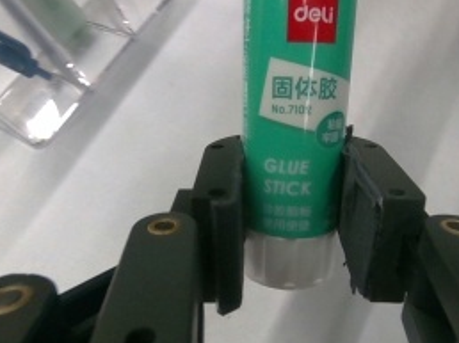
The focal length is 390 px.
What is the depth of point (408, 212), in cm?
7.8
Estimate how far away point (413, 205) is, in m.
0.078
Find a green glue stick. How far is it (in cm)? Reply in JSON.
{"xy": [297, 23], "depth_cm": 8.4}
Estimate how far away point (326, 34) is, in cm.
8.4
